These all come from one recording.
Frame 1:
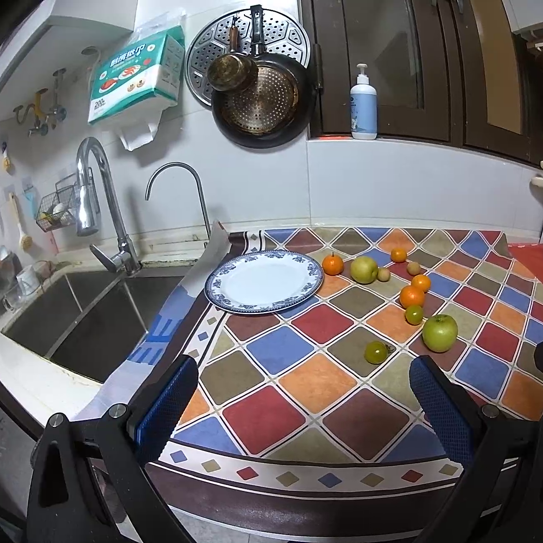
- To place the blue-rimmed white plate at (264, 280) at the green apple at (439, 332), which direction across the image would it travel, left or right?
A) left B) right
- B) right
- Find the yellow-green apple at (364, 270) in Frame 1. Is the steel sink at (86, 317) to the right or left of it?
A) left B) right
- A) left
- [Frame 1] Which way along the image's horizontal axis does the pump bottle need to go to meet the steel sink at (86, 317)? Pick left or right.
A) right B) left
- B) left
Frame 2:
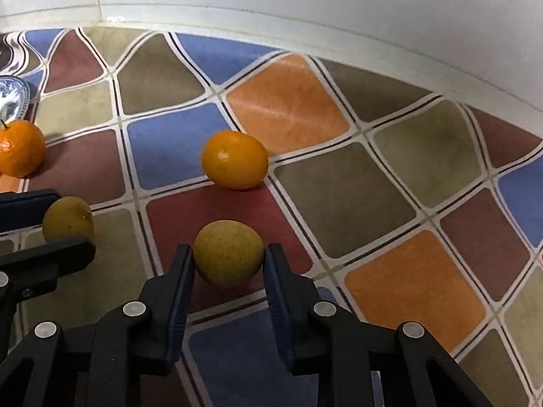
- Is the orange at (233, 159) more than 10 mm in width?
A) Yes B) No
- A) Yes
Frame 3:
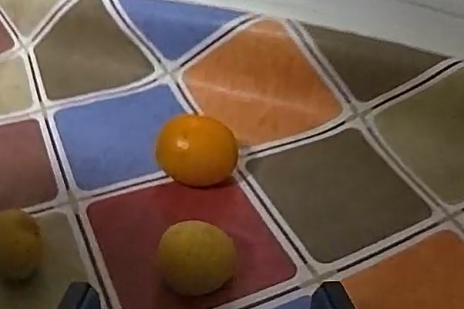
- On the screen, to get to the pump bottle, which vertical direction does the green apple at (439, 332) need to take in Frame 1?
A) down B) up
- B) up
